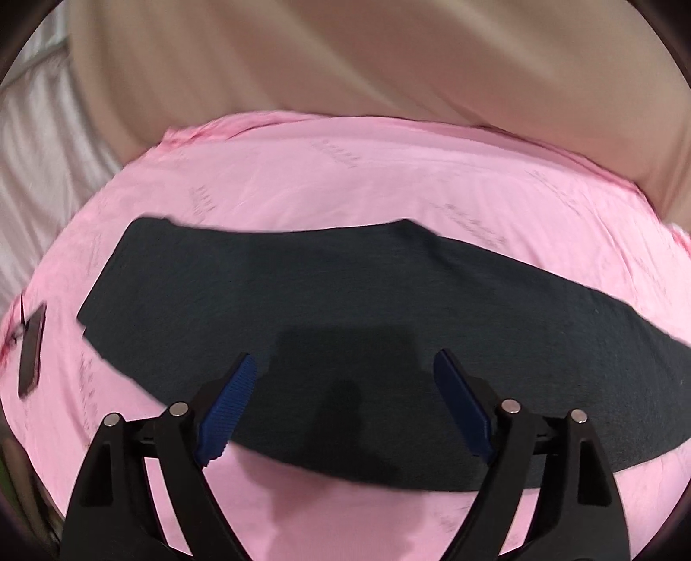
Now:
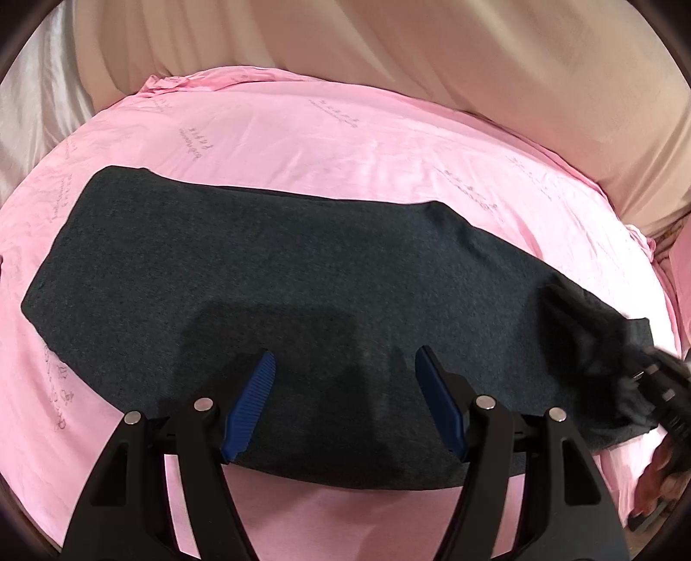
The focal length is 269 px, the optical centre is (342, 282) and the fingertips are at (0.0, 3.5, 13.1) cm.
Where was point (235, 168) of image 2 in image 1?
[233, 226]
